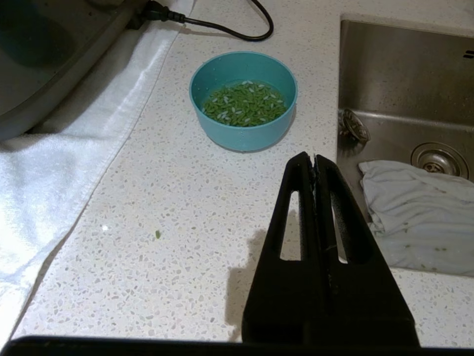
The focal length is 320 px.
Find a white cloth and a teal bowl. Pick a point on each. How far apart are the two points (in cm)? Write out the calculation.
White cloth: pixel (33, 174), depth ≈ 30.6 cm
Teal bowl: pixel (235, 67), depth ≈ 34.3 cm
Gap across the image ≈ 22.3 cm
Depth gap = 34.3 − 30.6 = 3.7 cm
Distance = √(gap across the image² + depth gap²) = √(22.3² + 3.7²) = 22.6 cm
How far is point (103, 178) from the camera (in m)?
0.323
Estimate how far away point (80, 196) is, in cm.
31.0
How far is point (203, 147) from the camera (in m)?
0.346
